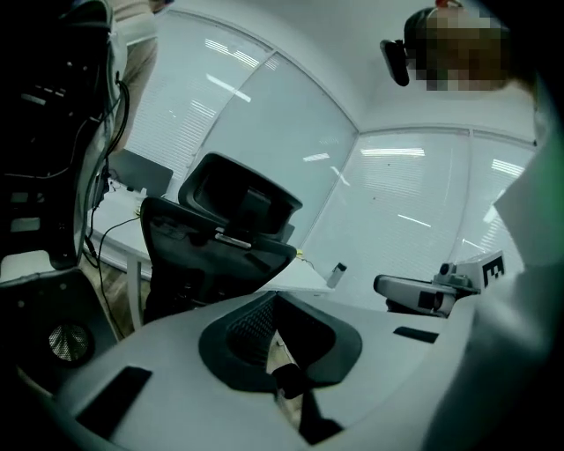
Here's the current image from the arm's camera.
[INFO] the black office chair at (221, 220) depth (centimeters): 30.2
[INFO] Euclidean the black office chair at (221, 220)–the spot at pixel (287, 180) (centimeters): 93.8
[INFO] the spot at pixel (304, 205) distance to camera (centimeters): 130.0
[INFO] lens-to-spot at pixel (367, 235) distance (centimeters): 94.2
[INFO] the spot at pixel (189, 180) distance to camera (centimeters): 29.1
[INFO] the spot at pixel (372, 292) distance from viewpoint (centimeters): 76.1
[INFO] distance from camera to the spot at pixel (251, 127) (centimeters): 84.9
